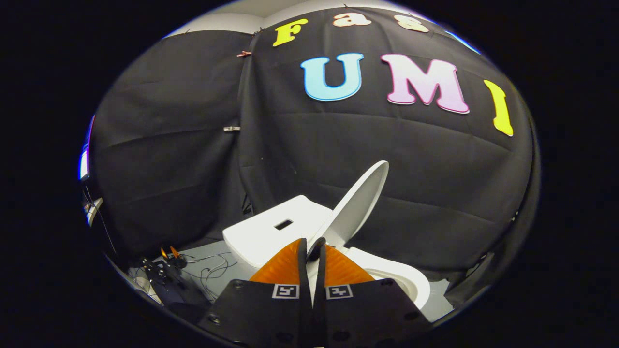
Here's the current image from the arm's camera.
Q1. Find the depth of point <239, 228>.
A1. 34.8 centimetres

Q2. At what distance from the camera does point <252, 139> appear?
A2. 93.5 centimetres

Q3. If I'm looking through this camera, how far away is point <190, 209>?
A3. 77.9 centimetres

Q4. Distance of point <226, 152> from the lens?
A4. 88.2 centimetres

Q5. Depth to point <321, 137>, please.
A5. 71.3 centimetres

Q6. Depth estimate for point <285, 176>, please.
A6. 93.3 centimetres

